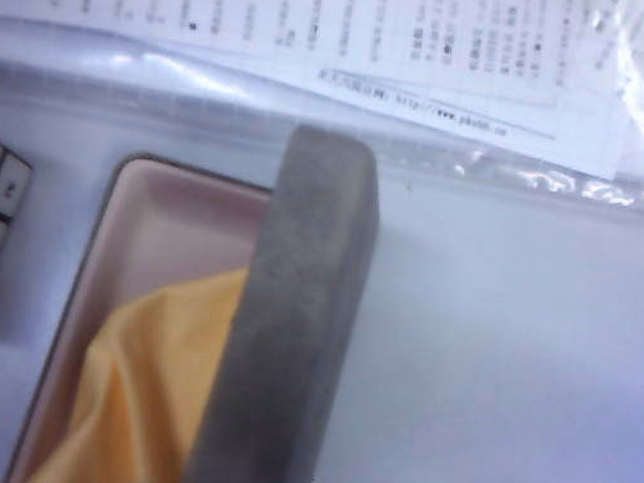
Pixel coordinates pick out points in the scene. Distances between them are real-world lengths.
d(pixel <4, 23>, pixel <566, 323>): 206 mm
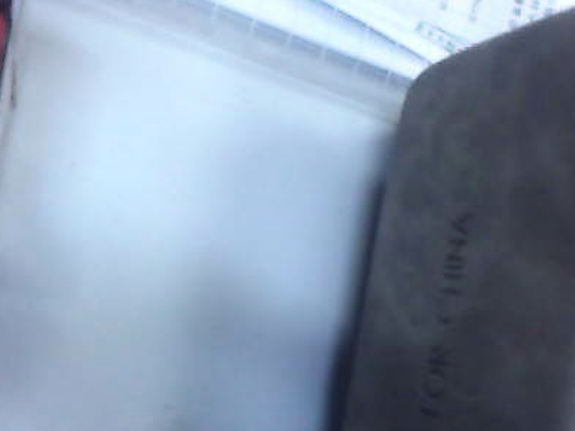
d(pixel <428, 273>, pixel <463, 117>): 34 mm
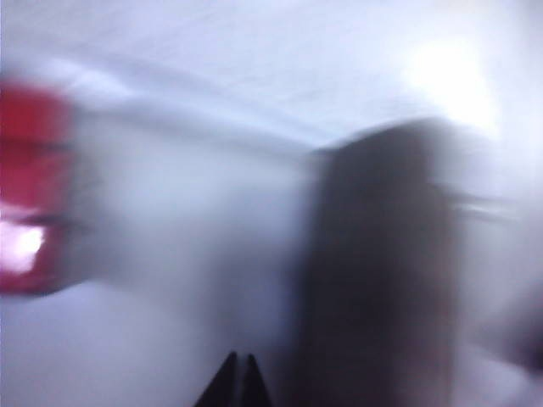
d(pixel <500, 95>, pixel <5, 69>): 258 mm
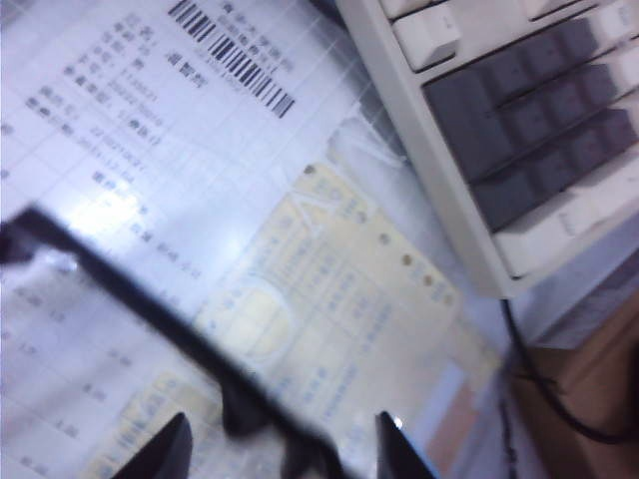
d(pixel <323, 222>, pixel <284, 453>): 76 mm
